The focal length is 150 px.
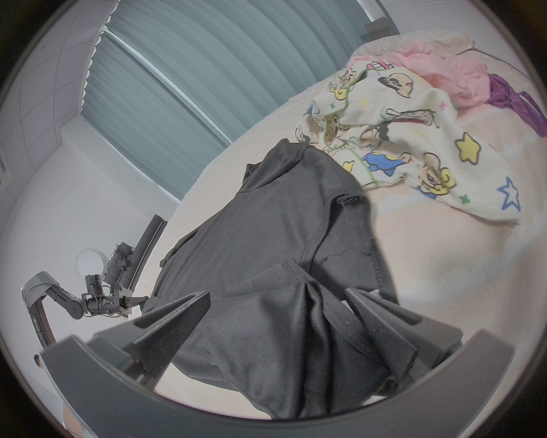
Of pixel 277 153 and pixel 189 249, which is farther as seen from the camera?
pixel 189 249

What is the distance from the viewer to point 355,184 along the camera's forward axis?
0.121 metres

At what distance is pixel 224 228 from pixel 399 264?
265mm

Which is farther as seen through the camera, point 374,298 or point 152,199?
point 152,199

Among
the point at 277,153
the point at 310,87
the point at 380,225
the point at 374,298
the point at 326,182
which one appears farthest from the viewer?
the point at 310,87

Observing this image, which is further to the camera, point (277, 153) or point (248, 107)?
point (248, 107)

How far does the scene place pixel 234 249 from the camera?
21.3cm

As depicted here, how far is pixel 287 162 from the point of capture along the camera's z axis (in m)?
0.233

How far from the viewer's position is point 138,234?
1850 mm

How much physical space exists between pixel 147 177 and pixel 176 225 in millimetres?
2123

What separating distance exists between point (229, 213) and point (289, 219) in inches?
6.29

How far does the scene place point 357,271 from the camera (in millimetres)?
99

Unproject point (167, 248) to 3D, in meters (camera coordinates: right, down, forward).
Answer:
(-0.455, 0.127, 0.549)

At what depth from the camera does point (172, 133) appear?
142.4 centimetres

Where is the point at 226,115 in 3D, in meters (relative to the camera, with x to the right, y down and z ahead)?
(-0.479, -1.055, 1.277)

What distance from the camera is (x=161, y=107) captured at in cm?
115.8

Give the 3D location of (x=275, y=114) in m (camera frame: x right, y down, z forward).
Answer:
(0.011, -0.635, 0.779)

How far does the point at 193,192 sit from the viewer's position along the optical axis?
3.146 feet

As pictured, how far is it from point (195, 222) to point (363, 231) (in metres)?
0.487

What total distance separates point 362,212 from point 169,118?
6.829ft

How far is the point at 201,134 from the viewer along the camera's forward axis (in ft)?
4.743

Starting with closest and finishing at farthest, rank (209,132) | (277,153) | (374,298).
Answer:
(374,298) → (277,153) → (209,132)

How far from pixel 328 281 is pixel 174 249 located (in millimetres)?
463
